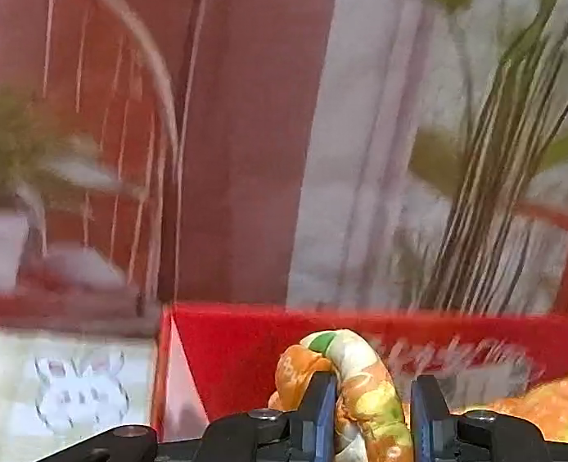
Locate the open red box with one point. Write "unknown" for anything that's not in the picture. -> (x=250, y=346)
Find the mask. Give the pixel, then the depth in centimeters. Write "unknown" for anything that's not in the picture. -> unknown
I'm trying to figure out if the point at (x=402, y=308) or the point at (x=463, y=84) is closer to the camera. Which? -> The point at (x=463, y=84).
